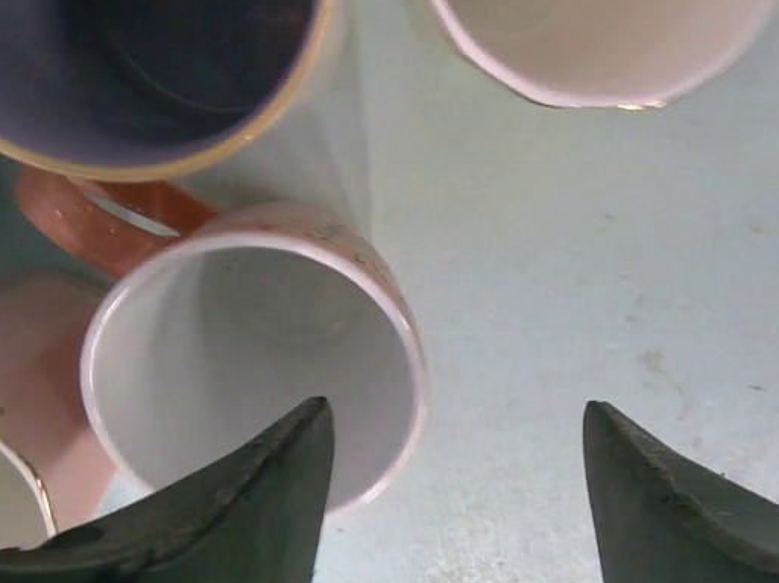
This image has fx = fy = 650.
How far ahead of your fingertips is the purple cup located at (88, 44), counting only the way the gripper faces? 11.7 cm in the pointing direction.
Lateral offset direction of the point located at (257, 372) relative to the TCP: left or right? Confirmed: left.
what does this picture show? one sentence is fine a close view from above of a few cups on a light surface, with a gripper's two dark fingers at the bottom.
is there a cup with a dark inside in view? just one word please yes
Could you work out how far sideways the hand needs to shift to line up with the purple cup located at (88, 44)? For the purple cup located at (88, 44): 11.5 cm to the left.
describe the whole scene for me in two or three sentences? several cups sit on a pale, slightly marked surface, seen from above. one with a white inside and a reddish-brown handle is near the middle left, with a dark-lined one above it, a pinkish one at the lower left and a pale one at the top right. two dark gripper fingers reach in from the bottom edge.
